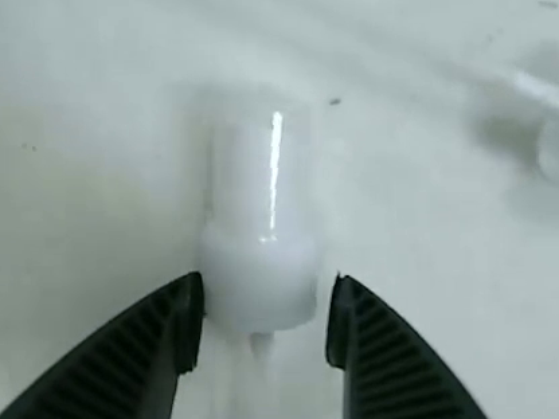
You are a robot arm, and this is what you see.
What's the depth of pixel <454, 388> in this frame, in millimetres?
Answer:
98mm, roughly.
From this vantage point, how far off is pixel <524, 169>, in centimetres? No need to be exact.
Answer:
About 13cm from the camera.
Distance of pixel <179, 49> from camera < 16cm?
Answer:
Yes
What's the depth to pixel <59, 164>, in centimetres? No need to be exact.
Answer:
It's roughly 13cm from the lens.
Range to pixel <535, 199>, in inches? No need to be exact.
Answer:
Depth: 5in.
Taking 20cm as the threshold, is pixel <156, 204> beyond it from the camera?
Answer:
No
